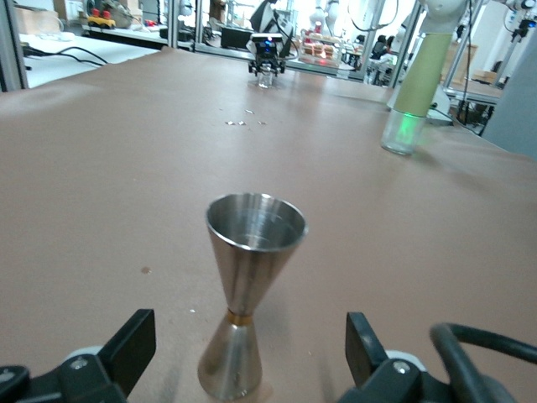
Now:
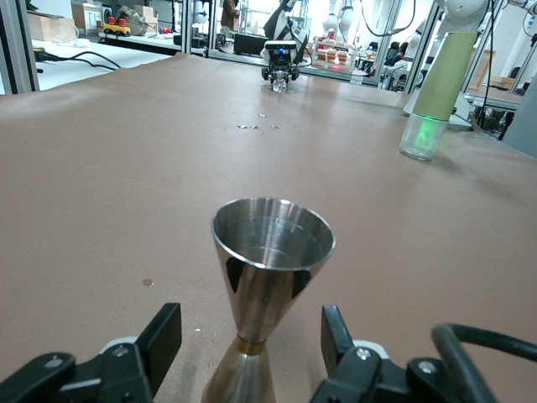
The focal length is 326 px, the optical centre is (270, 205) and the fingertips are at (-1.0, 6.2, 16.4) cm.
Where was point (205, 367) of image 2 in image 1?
[199, 341]
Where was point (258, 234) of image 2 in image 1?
[244, 224]
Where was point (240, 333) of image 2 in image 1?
[230, 307]
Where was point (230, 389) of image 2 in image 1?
[222, 356]
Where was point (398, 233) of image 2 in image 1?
[377, 225]
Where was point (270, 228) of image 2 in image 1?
[254, 219]
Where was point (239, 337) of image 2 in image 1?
[230, 310]
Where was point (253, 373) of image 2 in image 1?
[242, 341]
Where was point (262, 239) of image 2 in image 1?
[247, 228]
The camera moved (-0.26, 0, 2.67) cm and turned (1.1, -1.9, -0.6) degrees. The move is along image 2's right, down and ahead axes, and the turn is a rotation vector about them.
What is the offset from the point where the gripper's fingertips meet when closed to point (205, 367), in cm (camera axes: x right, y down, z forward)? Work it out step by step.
Match in image 1: (199, 341)
Lens distortion: small
Without the rotation = (199, 341) rotated by (-1.1, 1.9, 0.6) degrees = (208, 347)
Parallax in y = 347 - 367 = -20 px
Pixels from centre = 347 - 205 = 142 px
Depth = (focal length · move down - pixels from centre · move ahead) / parallax = (326 · 0 - 142 · 2.67) / (-20) = (0 - 379.14) / (-20) = -379.14 / (-20) = 19.0 cm
Right of the camera = (x - centre x) · depth / focal length = (205 - 270) · 19.0 / 326 = -3.8 cm
Down from the camera = (y - centre y) · depth / focal length = (367 - 205) · 19.0 / 326 = 9.4 cm
Offset = (right, down, depth) - fingertips = (-3.8, 9.4, 19.0) - (-1.0, 6.2, 16.4) = (-2.8, 3.2, 2.6) cm
Between the fingers? no
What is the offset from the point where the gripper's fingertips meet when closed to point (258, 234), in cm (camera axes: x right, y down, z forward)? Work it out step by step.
Match in image 1: (244, 224)
Lens distortion: small
Without the rotation = (244, 224) rotated by (-1.1, 1.9, 0.6) degrees = (255, 230)
Parallax in y = 230 - 234 = -4 px, too small to triangulate
Depth by eye ≈ 14.5 cm
Right of the camera = (x - centre x) · depth / focal length = (258 - 270) · 14.5 / 326 = -0.5 cm
Down from the camera = (y - centre y) · depth / focal length = (234 - 205) · 14.5 / 326 = 1.3 cm
Offset = (right, down, depth) - fingertips = (-0.5, 1.3, 14.5) - (-1.0, 6.2, 16.4) = (0.5, -4.9, -1.9) cm
Between the fingers? no
